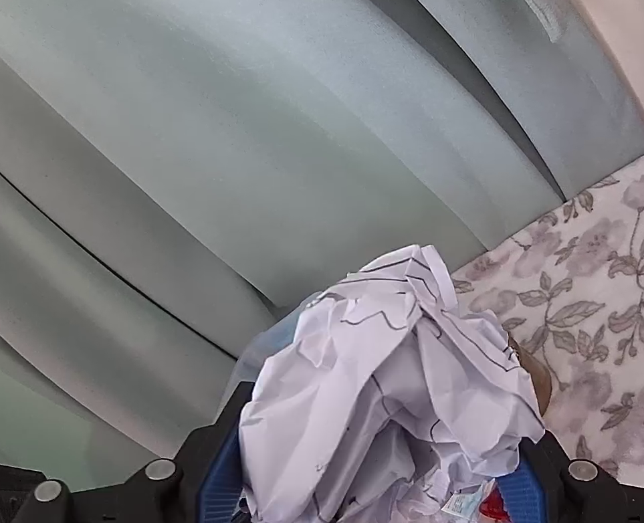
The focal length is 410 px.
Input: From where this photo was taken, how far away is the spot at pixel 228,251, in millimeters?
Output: 494 mm
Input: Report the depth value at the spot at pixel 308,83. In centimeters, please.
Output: 35.9 cm
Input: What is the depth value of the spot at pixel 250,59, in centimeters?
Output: 34.8 cm
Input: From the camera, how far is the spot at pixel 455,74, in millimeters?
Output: 322 mm
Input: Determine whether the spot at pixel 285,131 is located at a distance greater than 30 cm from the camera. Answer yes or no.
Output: yes
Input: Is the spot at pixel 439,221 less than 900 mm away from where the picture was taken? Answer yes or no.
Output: yes
